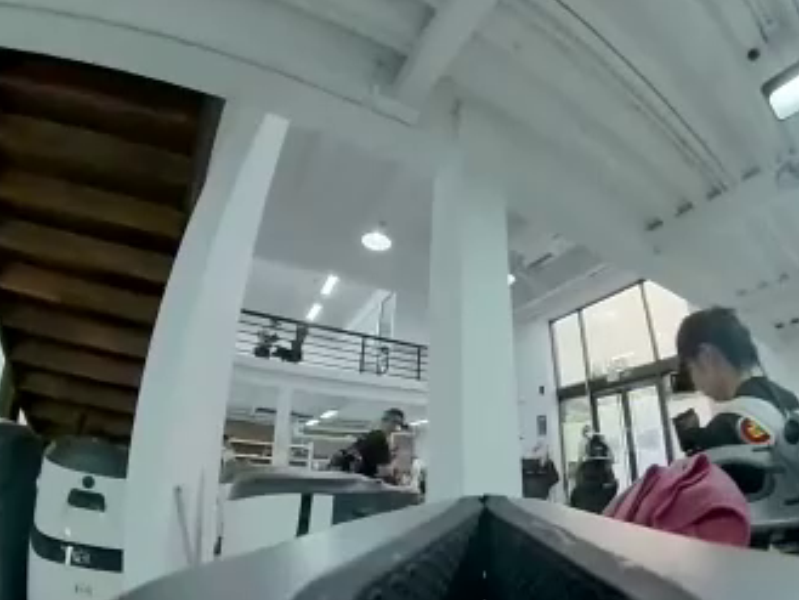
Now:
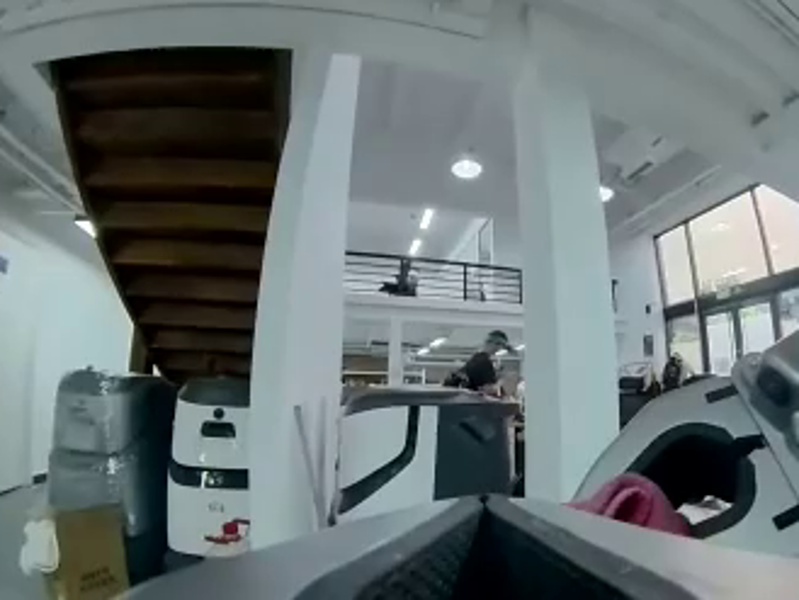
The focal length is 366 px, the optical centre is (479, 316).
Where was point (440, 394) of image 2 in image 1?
[335, 481]
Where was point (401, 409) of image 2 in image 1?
[293, 497]
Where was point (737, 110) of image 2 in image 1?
[634, 216]
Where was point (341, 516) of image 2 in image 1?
out of view
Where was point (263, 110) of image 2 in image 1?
[183, 155]
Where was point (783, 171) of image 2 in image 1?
[670, 270]
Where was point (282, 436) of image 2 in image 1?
[161, 514]
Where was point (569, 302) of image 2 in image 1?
[475, 393]
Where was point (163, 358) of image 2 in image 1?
[31, 403]
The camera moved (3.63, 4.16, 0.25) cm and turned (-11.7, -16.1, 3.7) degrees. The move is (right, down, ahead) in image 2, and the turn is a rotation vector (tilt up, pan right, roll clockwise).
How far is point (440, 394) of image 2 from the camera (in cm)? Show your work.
Same point in image 1: (335, 481)
Lens distortion: too large to triangulate
Estimated depth ≈ 139.7 cm
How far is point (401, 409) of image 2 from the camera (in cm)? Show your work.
Same point in image 1: (293, 497)
Lens distortion: too large to triangulate
Estimated depth ≈ 134.8 cm
